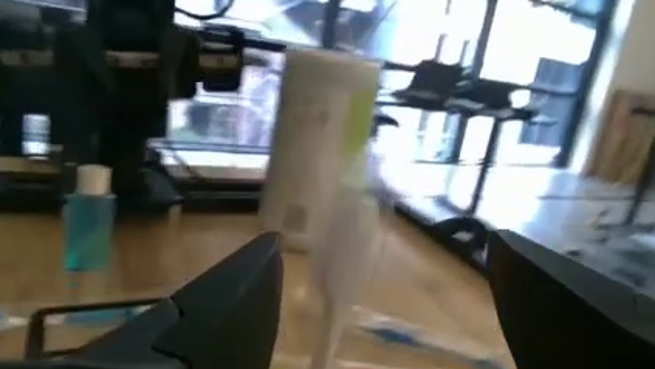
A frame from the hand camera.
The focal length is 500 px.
Q: Does the gap between the lens and the blue bottle at (87, 219) exceed 0.19m? Return JSON.
A: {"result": true}
Q: Taking depth into account, what's the distance between the white container at (316, 138) and the blue bottle at (87, 219), in m? Return JSON.
A: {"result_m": 0.22}
Q: depth from camera for the white container at (316, 138)
In m, please. Return JSON.
A: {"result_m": 0.52}
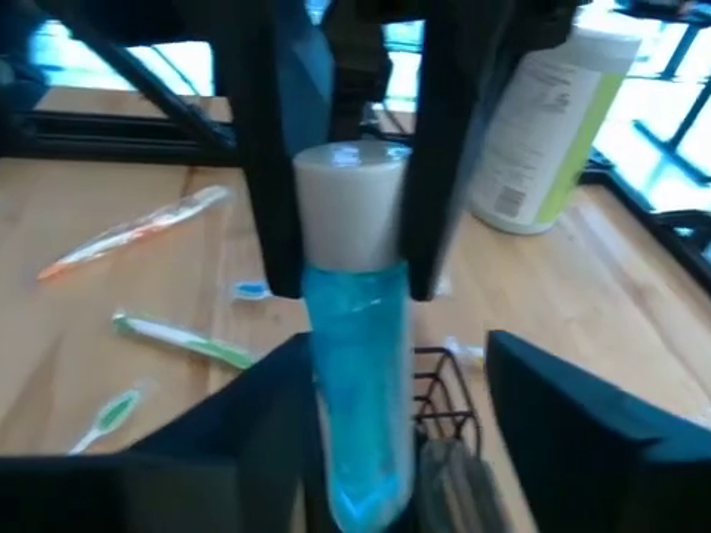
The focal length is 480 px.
Q: Does the gap between the lens and the spot at (455, 446) exceed 0.1m? Return JSON.
A: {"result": true}
Q: Taking depth into account, what's the distance between the spot at (185, 142) and the blue bottle at (357, 372), in m? Return JSON.
A: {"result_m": 0.51}
Q: depth from camera for the spot at (353, 243)
In m, please. Return JSON.
A: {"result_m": 0.09}
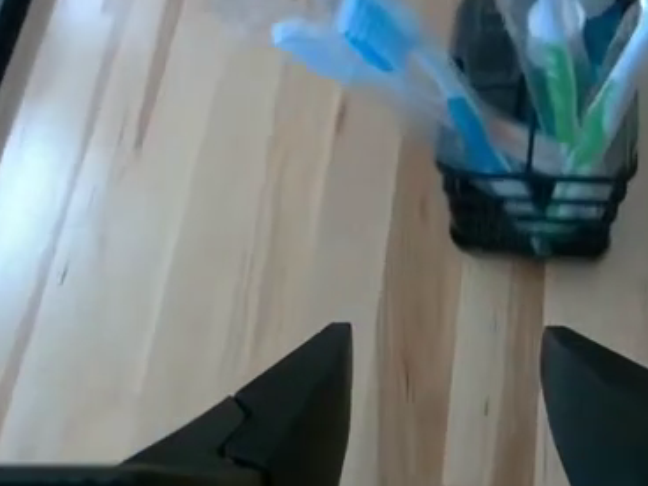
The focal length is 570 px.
Q: Does the gap between the lens and the spot at (506, 397) exceed 0.5m? Return JSON.
A: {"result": false}
Q: Taking depth into account, what's the distance between the spot at (465, 124) and the caddy at (541, 157), in m? Return JSON.
A: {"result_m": 0.04}
Q: depth from camera for the caddy at (541, 157)
In m, please. Return JSON.
A: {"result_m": 0.22}
